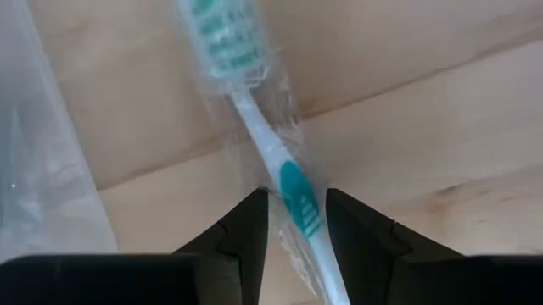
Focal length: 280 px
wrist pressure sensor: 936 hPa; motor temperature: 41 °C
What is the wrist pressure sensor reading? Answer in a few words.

936 hPa

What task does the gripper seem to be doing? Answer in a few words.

Picking up a wrapped toothbrush

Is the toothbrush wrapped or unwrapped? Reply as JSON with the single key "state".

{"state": "wrapped"}

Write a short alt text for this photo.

Toothbrush between black gripper fingers

